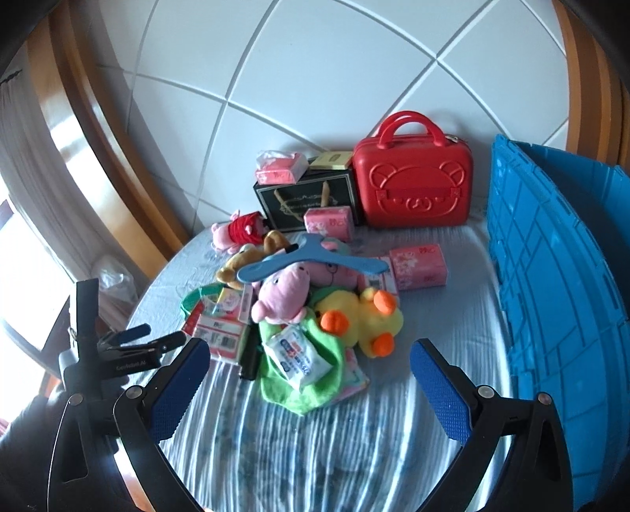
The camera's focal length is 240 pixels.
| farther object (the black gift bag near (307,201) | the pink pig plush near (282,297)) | black gift bag |
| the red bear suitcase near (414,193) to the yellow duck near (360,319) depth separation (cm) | 12.0 |
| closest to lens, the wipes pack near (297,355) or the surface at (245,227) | wipes pack near (297,355) |
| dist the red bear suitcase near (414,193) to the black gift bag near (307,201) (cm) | 27.7 |
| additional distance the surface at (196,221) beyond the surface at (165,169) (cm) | 19.1 |
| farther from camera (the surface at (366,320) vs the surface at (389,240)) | surface at (389,240) |
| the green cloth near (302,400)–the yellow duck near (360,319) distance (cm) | 17.3 |
